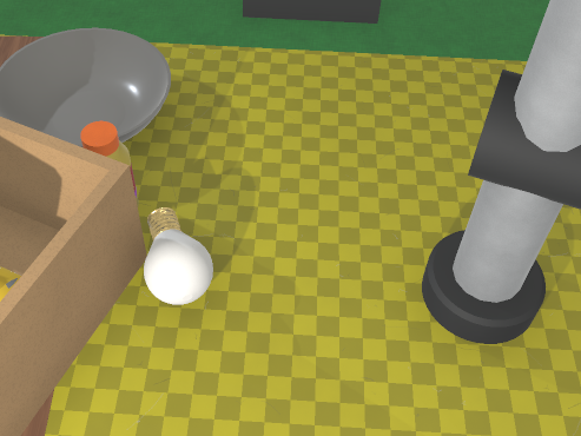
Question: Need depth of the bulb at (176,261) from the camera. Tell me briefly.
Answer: Somewhere near 57.3 cm.

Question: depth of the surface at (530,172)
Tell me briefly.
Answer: 45.7 cm or so.

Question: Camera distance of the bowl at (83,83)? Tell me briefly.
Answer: Looks like 76.8 cm.

